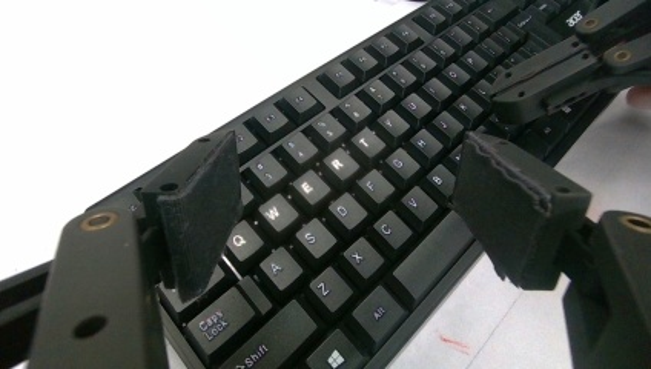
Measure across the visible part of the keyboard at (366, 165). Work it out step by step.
Physical size ≈ 12.7 cm
Opposite edges: (278, 91), (476, 257)
Size in pixels = √((476 - 278)² + (257 - 91)²) = 258 px
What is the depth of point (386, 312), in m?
0.131
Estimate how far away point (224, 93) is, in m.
0.195
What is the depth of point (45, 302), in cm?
5.4
